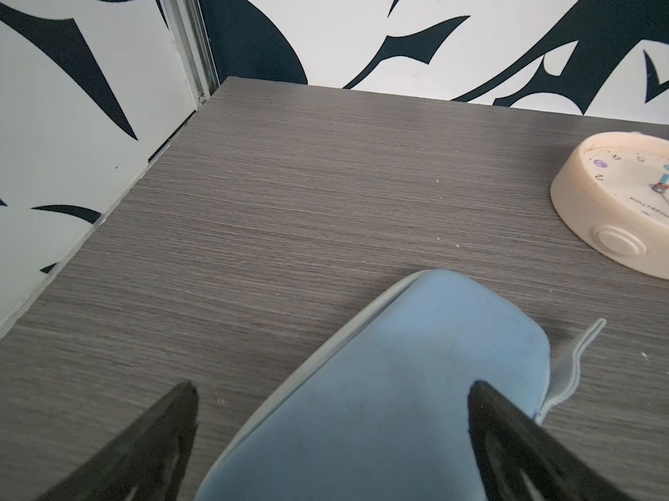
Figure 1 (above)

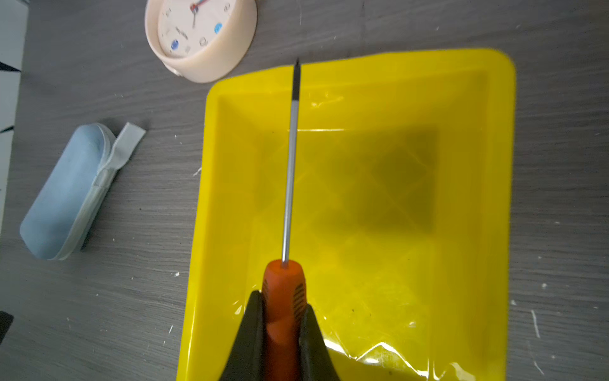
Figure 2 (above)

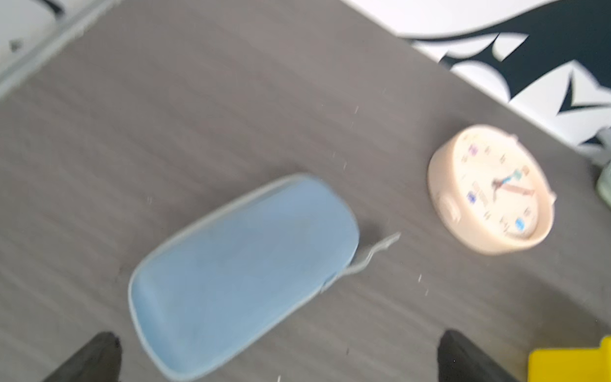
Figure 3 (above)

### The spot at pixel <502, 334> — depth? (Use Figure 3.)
roughly 34cm

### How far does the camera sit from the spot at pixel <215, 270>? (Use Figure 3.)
roughly 22cm

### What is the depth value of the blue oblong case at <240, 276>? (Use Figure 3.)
roughly 22cm

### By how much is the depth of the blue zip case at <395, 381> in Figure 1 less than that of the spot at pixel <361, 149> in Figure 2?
6cm

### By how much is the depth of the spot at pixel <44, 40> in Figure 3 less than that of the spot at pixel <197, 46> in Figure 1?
5cm

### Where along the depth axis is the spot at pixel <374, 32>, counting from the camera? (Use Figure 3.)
roughly 45cm

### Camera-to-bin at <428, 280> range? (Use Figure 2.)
roughly 16cm

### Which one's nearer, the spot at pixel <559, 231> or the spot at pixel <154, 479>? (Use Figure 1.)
the spot at pixel <154, 479>

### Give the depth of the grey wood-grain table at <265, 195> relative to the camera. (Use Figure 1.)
roughly 25cm

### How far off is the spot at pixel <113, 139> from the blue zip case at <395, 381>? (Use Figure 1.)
roughly 35cm

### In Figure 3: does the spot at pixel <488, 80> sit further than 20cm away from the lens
yes

